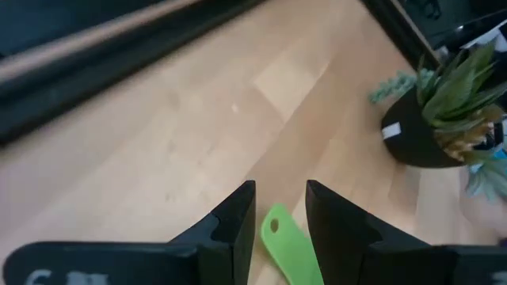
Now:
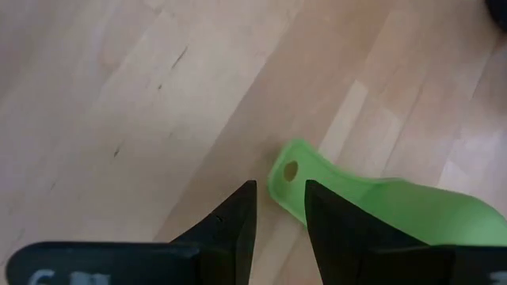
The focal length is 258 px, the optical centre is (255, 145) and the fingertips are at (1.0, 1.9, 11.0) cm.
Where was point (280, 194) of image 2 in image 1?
[267, 240]
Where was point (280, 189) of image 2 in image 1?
[268, 237]
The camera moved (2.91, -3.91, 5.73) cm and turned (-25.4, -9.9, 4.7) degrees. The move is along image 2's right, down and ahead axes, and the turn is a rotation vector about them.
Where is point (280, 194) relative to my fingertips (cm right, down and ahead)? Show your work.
Same point in image 1: (267, 240)
Lens distortion: small
Corrected for the turn = (267, 240) rotated by (25.4, 9.9, -4.7) degrees = (314, 119)
Shift in y = 119 - 194 = -75 px
Pixels from centre = 119 - 145 = -26 px
Depth = (focal length * move down - pixels from centre * move ahead) / shift = (258 * (-3.91) - (-26) * 5.73) / (-75) = (-1008.78 - (-148.98)) / (-75) = -859.8 / (-75) = 11.5 cm
Right of the camera = (x - centre x) * depth / focal length = (280 - 255) * 11.5 / 258 = 1.1 cm
Down from the camera = (y - centre y) * depth / focal length = (194 - 145) * 11.5 / 258 = 2.2 cm
From the fingertips = (right, down, depth) - fingertips = (1.1, 2.2, 11.5) - (1.0, 1.9, 11.0) = (0.1, 0.3, 0.5) cm
Between the fingers? yes
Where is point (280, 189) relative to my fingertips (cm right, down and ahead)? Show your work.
Same point in image 1: (268, 237)
Lens distortion: small
Corrected for the turn = (268, 237) rotated by (25.4, 9.9, -4.7) degrees = (315, 116)
Shift in y = 116 - 189 = -73 px
Pixels from centre = 116 - 145 = -29 px
Depth = (focal length * move down - pixels from centre * move ahead) / shift = (258 * (-3.91) - (-29) * 5.73) / (-73) = (-1008.78 - (-166.17)) / (-73) = -842.61 / (-73) = 11.5 cm
Right of the camera = (x - centre x) * depth / focal length = (280 - 255) * 11.5 / 258 = 1.1 cm
Down from the camera = (y - centre y) * depth / focal length = (189 - 145) * 11.5 / 258 = 2.0 cm
From the fingertips = (right, down, depth) - fingertips = (1.1, 2.0, 11.5) - (1.0, 1.9, 11.0) = (0.1, 0.1, 0.5) cm
Between the fingers? maybe
